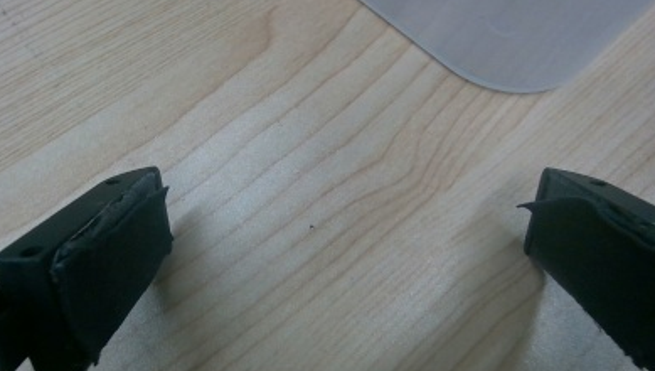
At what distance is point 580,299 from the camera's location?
0.243ft

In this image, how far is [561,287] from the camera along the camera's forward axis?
85 millimetres

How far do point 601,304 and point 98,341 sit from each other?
0.298 feet

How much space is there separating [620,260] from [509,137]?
52mm

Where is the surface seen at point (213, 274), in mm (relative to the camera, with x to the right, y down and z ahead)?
(-29, 22, 92)

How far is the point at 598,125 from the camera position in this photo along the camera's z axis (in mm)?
112

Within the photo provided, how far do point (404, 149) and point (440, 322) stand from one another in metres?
0.048

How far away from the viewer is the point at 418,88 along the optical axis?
0.115 m

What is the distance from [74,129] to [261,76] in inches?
2.30

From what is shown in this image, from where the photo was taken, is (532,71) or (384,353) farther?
(532,71)

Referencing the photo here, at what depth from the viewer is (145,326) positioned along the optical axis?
8.7 centimetres

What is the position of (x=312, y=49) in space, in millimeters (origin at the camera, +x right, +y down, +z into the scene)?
(-5, -45, 121)

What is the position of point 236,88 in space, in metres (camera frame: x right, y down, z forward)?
(-0.029, -0.030, 0.114)

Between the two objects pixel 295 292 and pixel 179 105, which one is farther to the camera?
pixel 179 105

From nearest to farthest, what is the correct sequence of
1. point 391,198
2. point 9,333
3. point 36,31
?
point 9,333 → point 391,198 → point 36,31

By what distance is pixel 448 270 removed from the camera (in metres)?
0.094

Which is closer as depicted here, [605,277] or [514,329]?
[605,277]

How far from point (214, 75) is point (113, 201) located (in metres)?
0.061

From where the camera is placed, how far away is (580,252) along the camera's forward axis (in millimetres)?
73

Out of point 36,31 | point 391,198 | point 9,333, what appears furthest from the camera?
point 36,31

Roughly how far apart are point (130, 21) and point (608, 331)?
6.16 inches

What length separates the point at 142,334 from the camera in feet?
0.282

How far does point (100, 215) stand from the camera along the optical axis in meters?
0.064
